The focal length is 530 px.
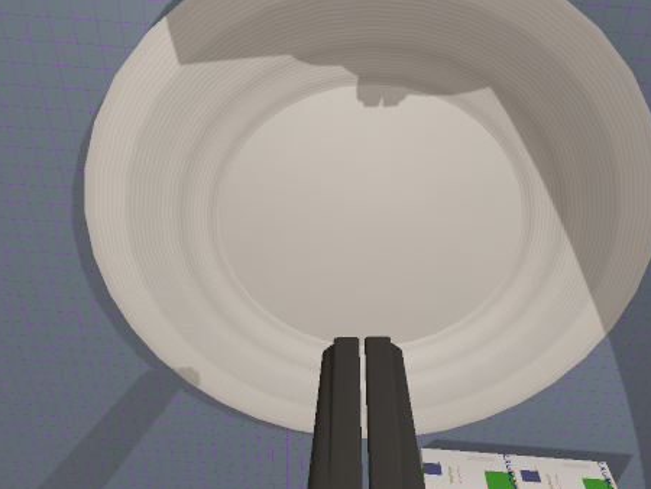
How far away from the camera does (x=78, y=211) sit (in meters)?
0.226

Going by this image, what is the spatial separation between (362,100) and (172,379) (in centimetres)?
17.3

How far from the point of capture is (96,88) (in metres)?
0.197

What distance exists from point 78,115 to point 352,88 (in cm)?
10.3

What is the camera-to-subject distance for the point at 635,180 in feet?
0.603

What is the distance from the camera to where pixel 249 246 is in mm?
225

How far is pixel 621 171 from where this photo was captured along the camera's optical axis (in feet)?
0.603

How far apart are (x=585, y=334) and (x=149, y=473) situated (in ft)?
0.824

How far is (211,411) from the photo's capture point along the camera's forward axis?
0.287m

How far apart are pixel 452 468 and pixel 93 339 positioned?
0.195m

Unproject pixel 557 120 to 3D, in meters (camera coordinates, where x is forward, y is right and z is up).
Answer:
(0.180, 0.081, 0.043)

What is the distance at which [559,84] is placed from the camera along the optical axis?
0.171 metres

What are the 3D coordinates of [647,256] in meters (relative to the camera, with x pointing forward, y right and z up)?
(0.198, 0.124, -0.005)

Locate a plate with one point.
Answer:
[373,180]

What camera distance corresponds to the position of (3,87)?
19.9cm
